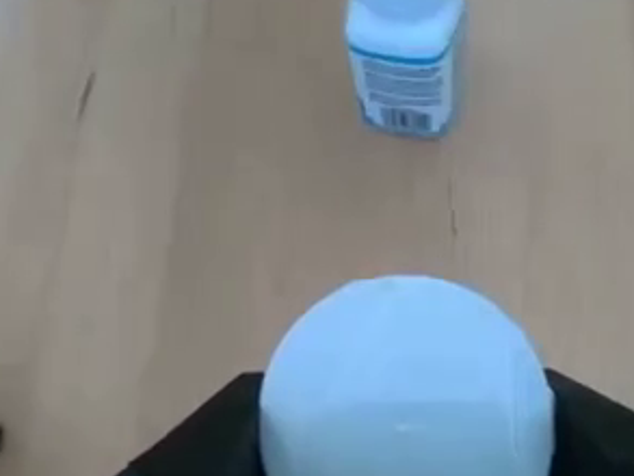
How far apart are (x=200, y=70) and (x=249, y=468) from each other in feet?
0.877

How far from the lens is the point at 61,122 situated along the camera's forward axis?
0.324m

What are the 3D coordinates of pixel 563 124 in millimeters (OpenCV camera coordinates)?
(99, -45, 279)

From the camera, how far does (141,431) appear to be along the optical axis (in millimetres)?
263

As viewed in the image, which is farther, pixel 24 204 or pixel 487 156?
pixel 24 204

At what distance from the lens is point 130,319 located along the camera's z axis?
0.922ft

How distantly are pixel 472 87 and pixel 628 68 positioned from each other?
6.3cm

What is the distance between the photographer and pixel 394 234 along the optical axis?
27.4 cm

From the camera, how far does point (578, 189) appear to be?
0.878ft

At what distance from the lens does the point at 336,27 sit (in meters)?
0.317

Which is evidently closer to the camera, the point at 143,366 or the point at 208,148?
the point at 143,366

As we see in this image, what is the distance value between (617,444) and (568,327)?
184 millimetres

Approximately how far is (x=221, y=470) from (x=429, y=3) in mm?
188

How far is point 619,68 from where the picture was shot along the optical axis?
0.284 metres

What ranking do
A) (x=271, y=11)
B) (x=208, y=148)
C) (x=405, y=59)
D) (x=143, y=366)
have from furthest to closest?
(x=271, y=11)
(x=208, y=148)
(x=143, y=366)
(x=405, y=59)

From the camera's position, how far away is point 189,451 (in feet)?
0.247

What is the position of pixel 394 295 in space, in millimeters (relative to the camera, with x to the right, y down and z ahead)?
(10, 8, 93)

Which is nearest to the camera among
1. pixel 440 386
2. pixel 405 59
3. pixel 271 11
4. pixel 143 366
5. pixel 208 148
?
pixel 440 386

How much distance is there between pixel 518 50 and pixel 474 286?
0.106 metres

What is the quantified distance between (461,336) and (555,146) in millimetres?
208

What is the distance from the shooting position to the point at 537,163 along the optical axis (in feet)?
0.902

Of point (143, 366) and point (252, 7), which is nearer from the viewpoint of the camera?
point (143, 366)

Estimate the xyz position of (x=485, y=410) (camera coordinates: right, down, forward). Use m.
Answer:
(0.021, 0.021, 0.084)
